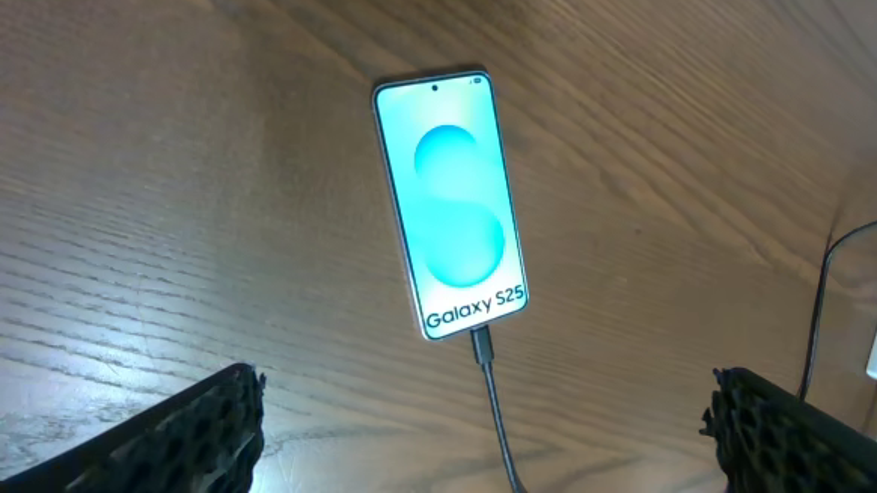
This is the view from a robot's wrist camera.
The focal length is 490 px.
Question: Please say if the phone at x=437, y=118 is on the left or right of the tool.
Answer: Left, judging by the image.

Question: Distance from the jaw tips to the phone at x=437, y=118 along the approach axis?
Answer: 7.7 in from the fingertips.

